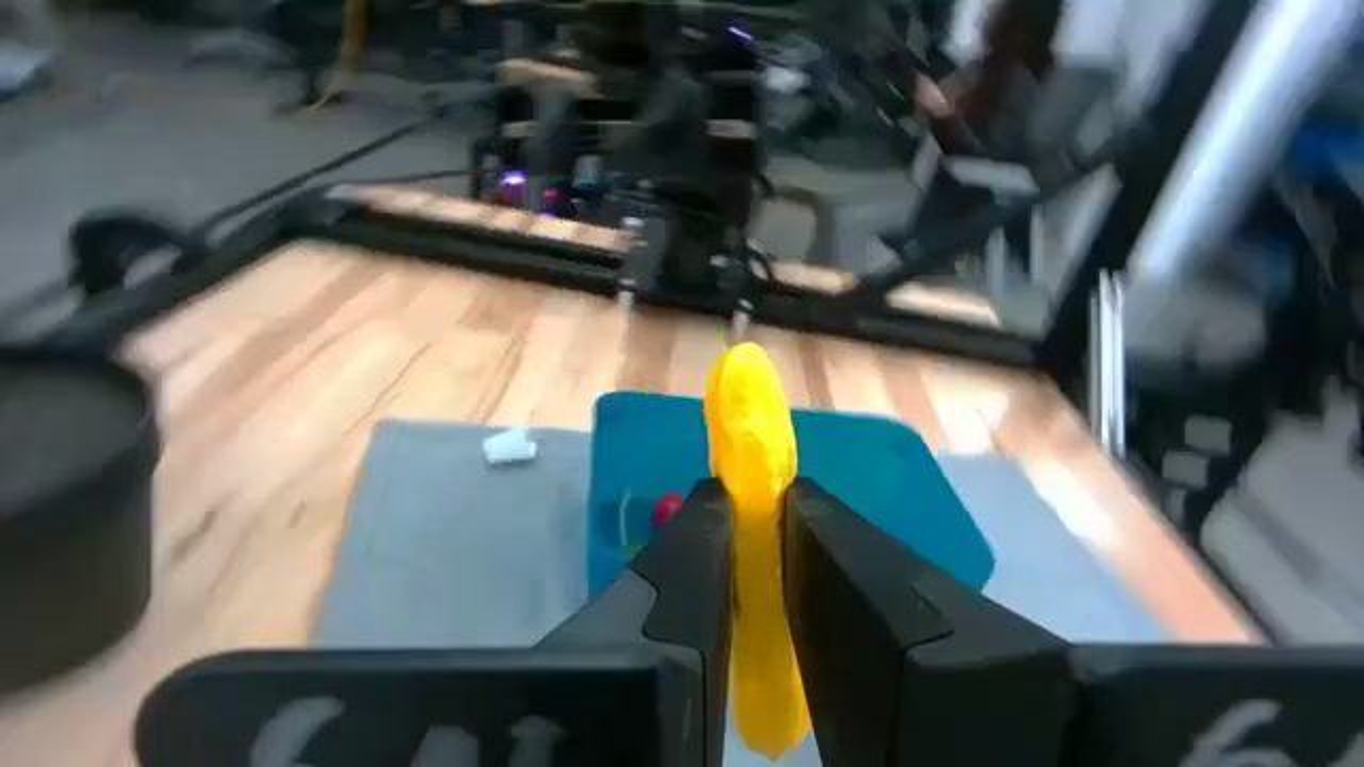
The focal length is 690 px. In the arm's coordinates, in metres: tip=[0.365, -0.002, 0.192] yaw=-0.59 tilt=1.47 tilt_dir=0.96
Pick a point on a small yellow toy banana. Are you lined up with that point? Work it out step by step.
Small yellow toy banana: at (751, 531)
Going straight down, the gripper lands at: (753, 510)
Offset right in the picture ≈ 0.000 m
Offset up in the picture ≈ -0.009 m
Picture right, in the arm's axes = (cos(yaw), sin(yaw)) = (cos(-0.59), sin(-0.59)) = (0.831, -0.556)
Picture up, in the arm's axes = (-sin(yaw), cos(yaw)) = (0.556, 0.831)
Move = offset right × picture right + offset up × picture up = 0.000 × (0.831, -0.556) + (-0.009) × (0.556, 0.831) = (-0.005, -0.007) m
New position = tip + move = (0.365, -0.002) + (-0.005, -0.007) = (0.360, -0.009) m
Distance to move = √((-0.005)² + (-0.007)²) = 0.009 m
Lined up (within 0.02 m)? 0.009 < 0.02, so yes
